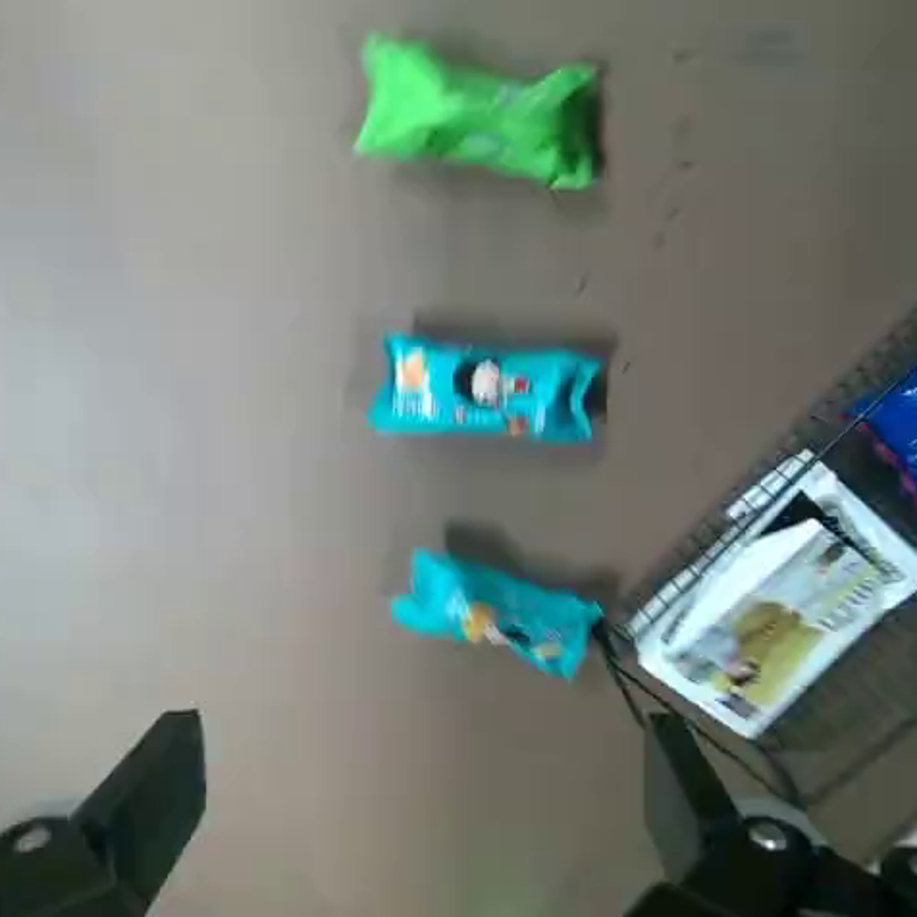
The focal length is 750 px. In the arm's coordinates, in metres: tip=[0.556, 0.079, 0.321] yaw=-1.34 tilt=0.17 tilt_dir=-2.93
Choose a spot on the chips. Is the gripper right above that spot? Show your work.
Chips: pixel (488, 395)
Going straight down, the gripper lands at: (457, 418)
Gap right in the image ≈ 0.018 m
Gap up in the image ≈ 0.013 m
Image right, in the arm's axes = (cos(yaw), sin(yaw)) = (cos(-1.34), sin(-1.34)) = (0.229, -0.973)
Image up, in the arm's axes = (-sin(yaw), cos(yaw)) = (0.973, 0.229)
Move = gap right * image right + gap up * image up = 0.018 * (0.229, -0.973) + 0.013 * (0.973, 0.229) = (0.017, -0.015) m
New position = tip + move = (0.556, 0.079) + (0.017, -0.015) = (0.573, 0.064) m
Length of the move = sqrt(0.017^2 + (-0.015)^2) = 0.023 m
Lined up (within 0.02 m)? 0.023 >= 0.02, so no
